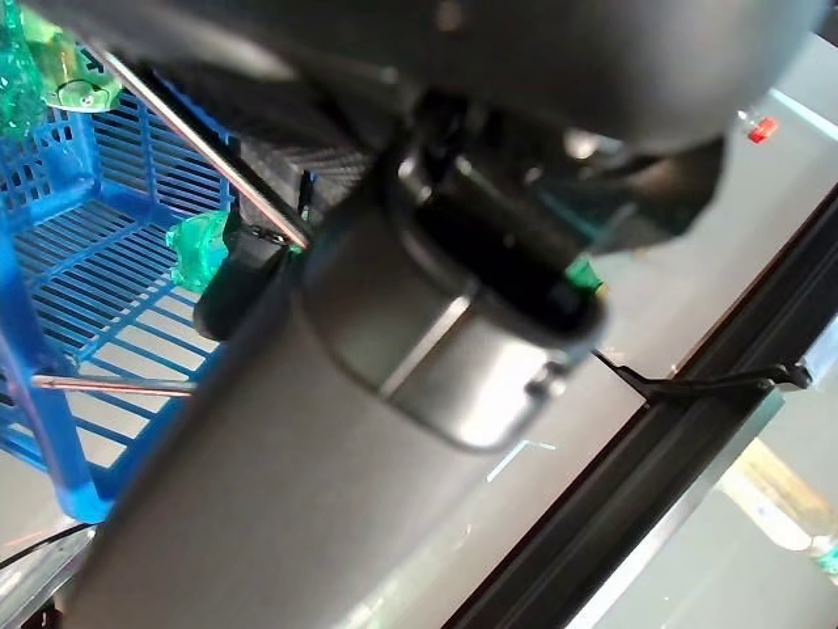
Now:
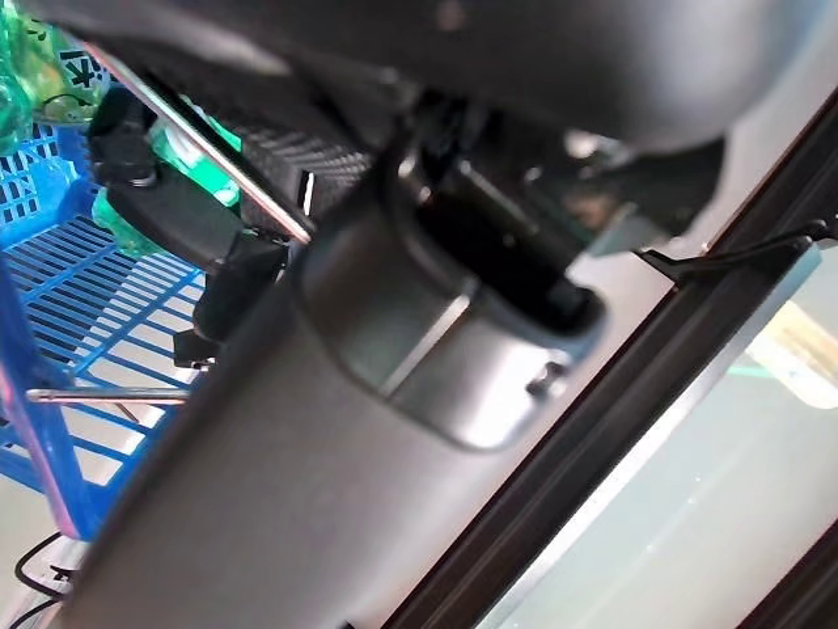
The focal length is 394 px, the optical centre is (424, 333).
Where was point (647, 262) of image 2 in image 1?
[619, 375]
